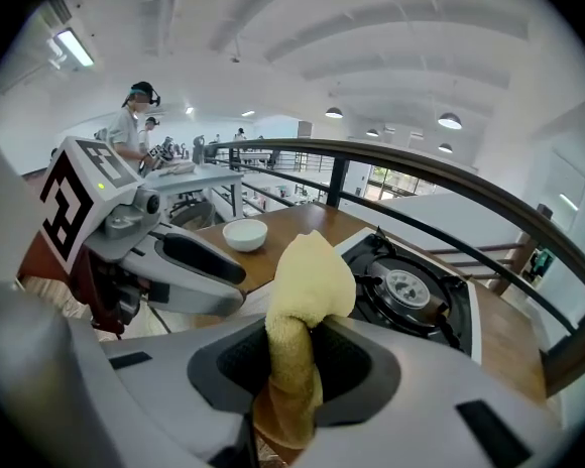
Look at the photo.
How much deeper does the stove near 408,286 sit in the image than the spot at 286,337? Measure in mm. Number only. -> 98
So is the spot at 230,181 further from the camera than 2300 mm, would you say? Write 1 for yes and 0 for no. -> 0
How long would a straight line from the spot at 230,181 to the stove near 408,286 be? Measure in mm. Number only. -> 1233
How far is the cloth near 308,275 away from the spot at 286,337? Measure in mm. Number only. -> 40
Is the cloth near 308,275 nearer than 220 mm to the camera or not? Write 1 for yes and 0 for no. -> 1
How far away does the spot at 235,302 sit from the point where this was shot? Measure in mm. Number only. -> 117
